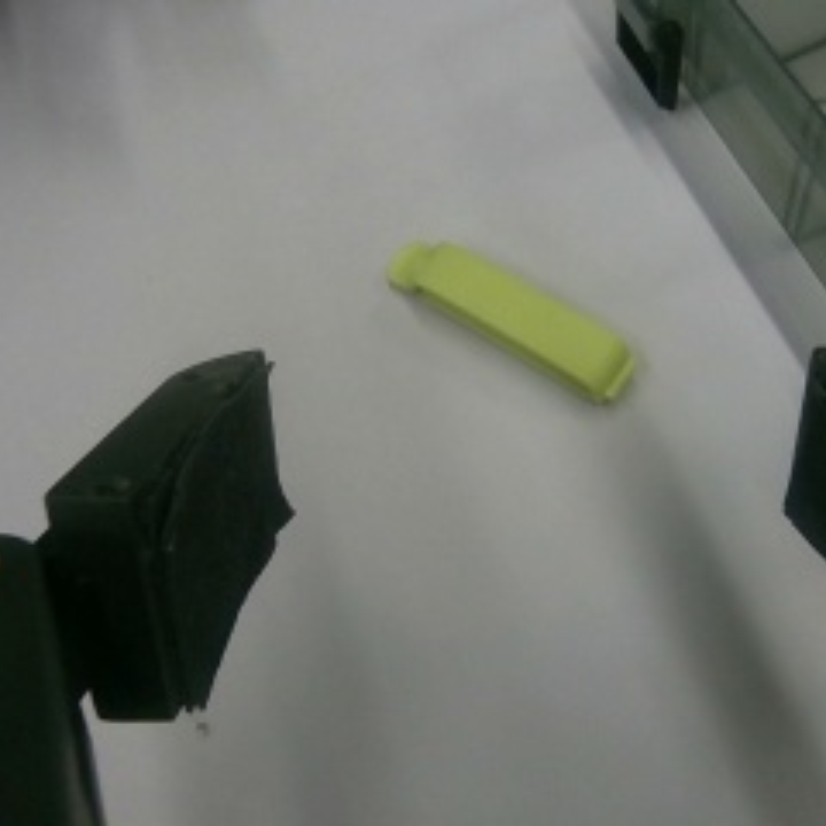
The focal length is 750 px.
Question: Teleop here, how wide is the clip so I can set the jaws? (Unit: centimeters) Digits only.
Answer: 1.5

